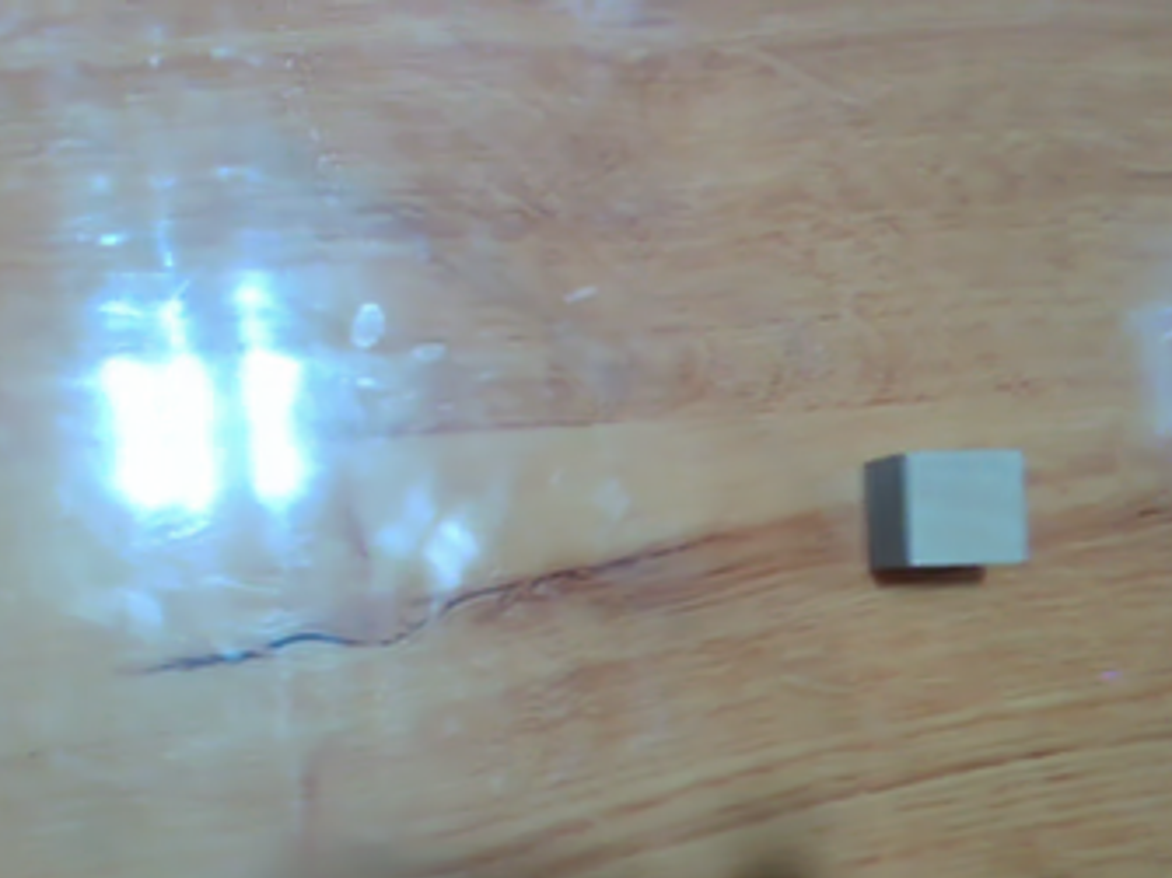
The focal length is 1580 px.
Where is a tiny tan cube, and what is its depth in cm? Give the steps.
Pixel: (949, 522)
Opposite edges: (946, 452), (946, 568)
Apparent size = 568 - 452 = 116 px
Real size ≈ 2.9 cm
Distance from the camera = focal length · real size / apparent size = 1580 · 2.9 / 116 = 39.5 cm
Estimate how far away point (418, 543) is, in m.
0.425
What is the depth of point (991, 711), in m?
0.434
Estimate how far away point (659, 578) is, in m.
0.429
